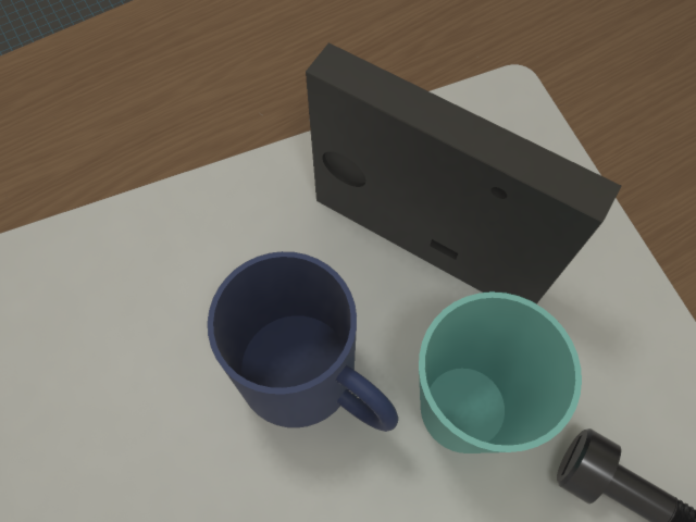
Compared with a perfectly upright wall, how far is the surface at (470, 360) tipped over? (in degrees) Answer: 7
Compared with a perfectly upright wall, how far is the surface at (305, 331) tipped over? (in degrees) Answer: 90
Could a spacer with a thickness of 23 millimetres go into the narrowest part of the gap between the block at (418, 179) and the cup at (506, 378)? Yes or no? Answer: Yes.
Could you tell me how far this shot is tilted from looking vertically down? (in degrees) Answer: 23
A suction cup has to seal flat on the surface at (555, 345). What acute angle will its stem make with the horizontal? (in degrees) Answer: 7
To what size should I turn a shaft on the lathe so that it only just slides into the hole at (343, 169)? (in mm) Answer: 32
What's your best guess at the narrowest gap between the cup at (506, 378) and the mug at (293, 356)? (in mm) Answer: 15
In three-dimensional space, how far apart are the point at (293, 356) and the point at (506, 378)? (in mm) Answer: 133
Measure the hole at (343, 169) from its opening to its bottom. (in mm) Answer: 3
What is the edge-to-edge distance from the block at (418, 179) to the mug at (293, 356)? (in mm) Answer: 72
